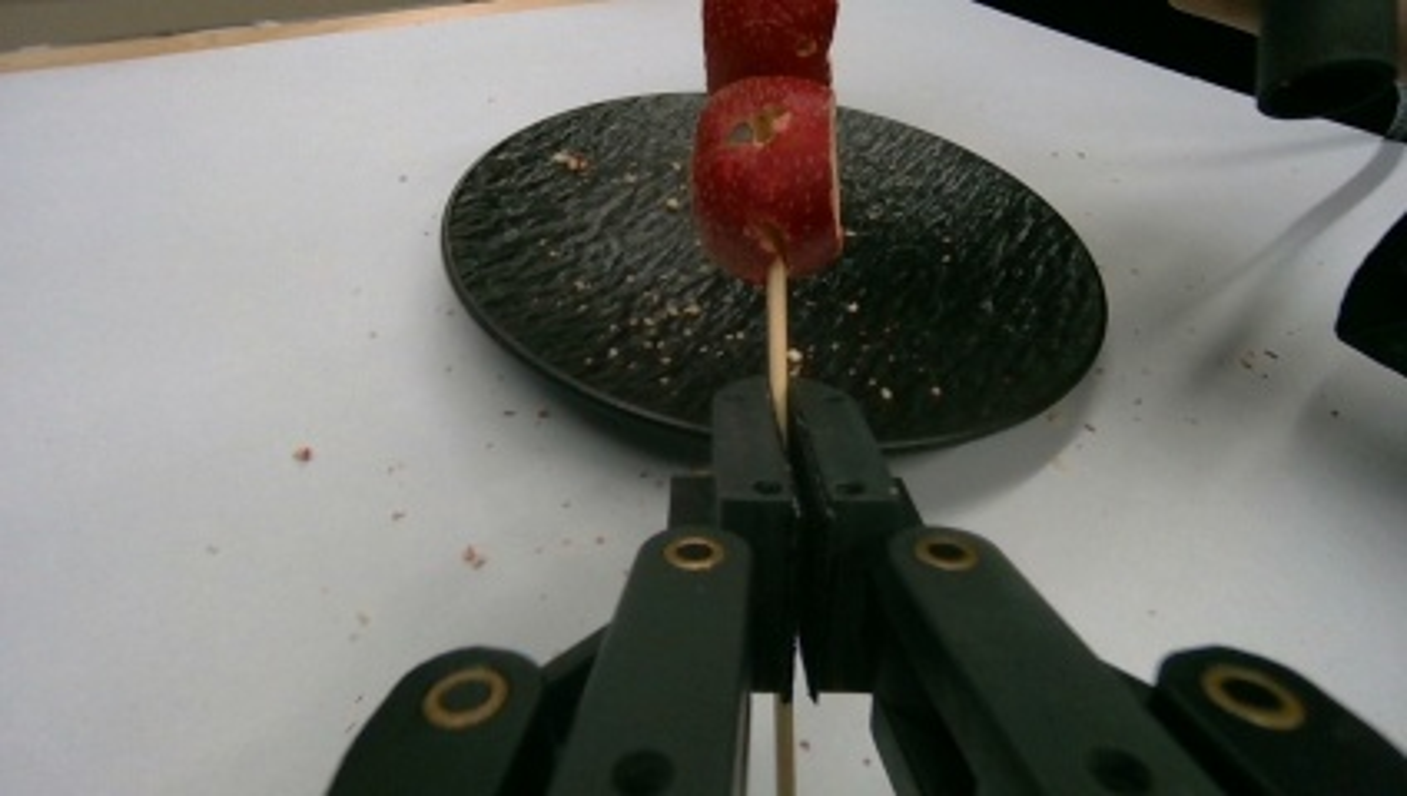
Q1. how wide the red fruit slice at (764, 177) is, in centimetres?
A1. 2.1 cm

